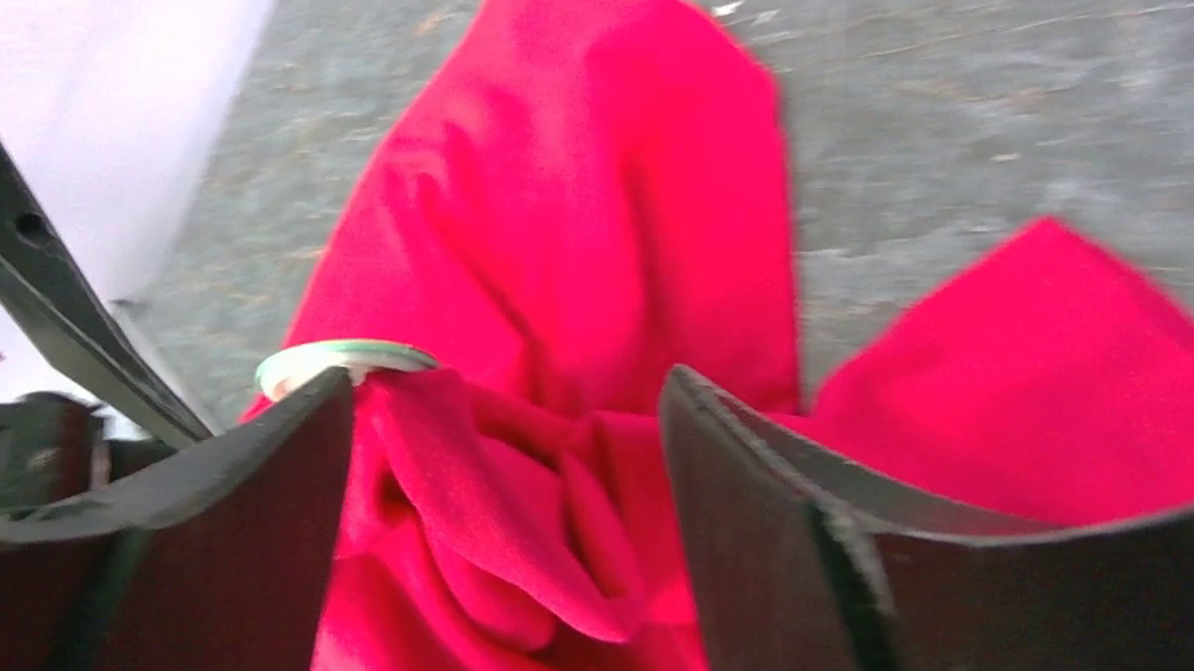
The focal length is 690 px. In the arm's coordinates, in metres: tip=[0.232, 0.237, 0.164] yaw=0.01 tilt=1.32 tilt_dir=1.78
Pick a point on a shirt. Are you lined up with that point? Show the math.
Shirt: pixel (560, 236)
Where the gripper would land if lowered vertically: (750, 457)
Error right in the image ≈ -0.083 m
Error up in the image ≈ 0.116 m
Image right, in the arm's axes = (cos(yaw), sin(yaw)) = (cos(0.01), sin(0.01)) = (1.000, 0.010)
Image up, in the arm's axes = (-sin(yaw), cos(yaw)) = (-0.010, 1.000)
Move = error right · image right + error up · image up = -0.083 · (1.000, 0.010) + 0.116 · (-0.010, 1.000) = (-0.084, 0.115) m
Target = tip + move = (0.232, 0.237) + (-0.084, 0.115) = (0.148, 0.352) m
Length of the move = √((-0.084)² + 0.115²) = 0.142 m
Lined up (within 0.02 m)? 0.142 ≥ 0.02, so no
